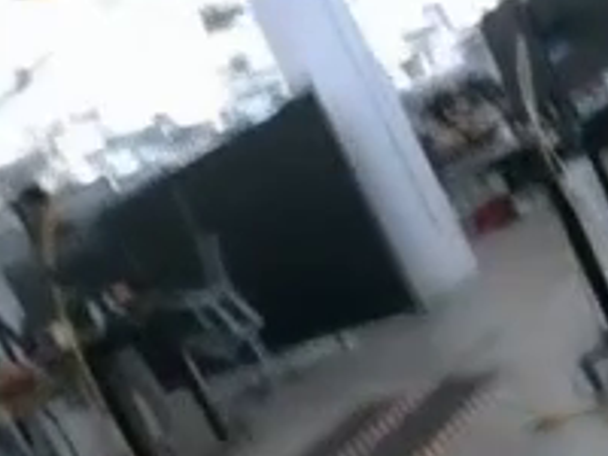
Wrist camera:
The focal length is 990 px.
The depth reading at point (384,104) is 4.74 m.
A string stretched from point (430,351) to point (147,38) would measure 2.04 m.
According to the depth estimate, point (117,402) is 4.15 m from the camera.
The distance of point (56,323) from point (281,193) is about 1.26 m.
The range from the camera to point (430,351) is 4.56 m.
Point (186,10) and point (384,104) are 1.08 m apart.
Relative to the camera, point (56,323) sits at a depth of 4.14 m.
